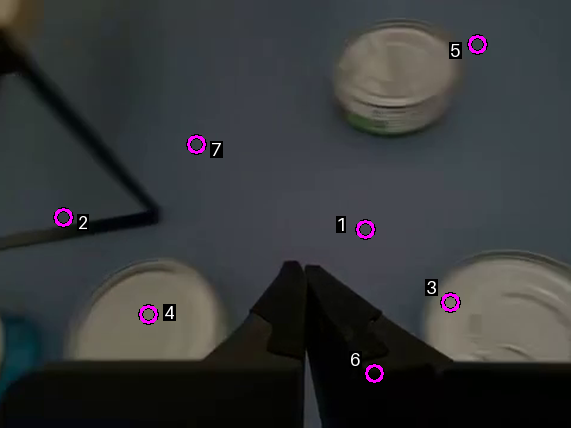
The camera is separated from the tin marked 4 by 20.7cm.
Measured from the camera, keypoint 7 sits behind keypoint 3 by 11.2cm.
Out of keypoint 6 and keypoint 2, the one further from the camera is keypoint 2.
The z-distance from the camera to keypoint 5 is 30.3cm.
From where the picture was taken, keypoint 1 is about 24.4cm away.
